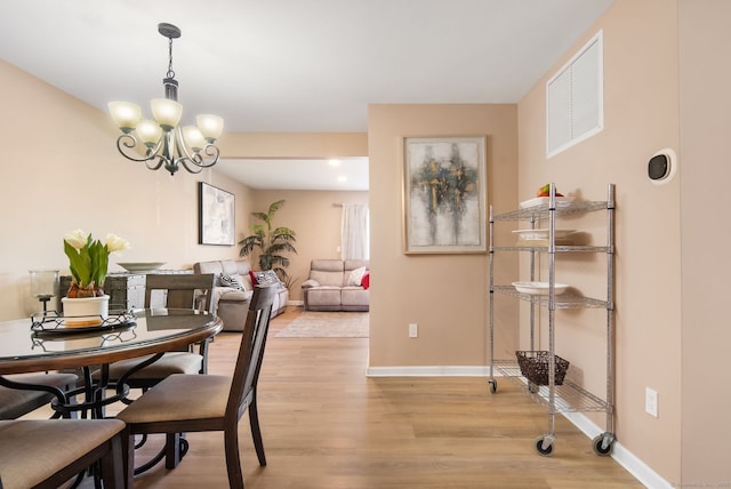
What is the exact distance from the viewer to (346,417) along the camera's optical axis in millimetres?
2277

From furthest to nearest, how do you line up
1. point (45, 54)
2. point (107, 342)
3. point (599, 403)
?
point (45, 54) → point (599, 403) → point (107, 342)

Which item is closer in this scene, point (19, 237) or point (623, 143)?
point (623, 143)

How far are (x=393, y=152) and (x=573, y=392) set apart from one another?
222 cm

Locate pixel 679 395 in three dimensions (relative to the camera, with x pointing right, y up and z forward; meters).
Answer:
(1.31, -0.63, 1.45)

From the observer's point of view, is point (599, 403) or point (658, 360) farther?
point (599, 403)

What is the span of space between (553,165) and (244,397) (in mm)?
2437

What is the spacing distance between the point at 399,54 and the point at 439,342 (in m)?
2.27

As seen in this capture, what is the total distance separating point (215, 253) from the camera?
5.66m

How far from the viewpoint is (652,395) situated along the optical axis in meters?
1.59

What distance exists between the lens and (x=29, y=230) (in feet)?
8.36

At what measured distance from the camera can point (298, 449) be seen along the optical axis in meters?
1.92

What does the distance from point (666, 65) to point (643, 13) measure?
337 mm

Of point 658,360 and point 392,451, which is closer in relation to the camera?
point 658,360

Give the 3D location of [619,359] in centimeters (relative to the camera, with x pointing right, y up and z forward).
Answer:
(133, -60, 181)

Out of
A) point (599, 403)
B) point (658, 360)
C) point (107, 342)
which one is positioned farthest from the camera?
point (599, 403)

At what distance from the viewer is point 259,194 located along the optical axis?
7457 millimetres

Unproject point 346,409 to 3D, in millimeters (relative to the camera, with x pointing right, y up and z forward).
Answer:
(-130, -1141, 2395)

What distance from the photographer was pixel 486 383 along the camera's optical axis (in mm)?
2824

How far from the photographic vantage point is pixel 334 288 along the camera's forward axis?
6.52 metres

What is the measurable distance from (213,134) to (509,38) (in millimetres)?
1955

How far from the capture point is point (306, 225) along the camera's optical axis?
24.7ft

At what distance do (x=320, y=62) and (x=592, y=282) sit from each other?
7.30 feet
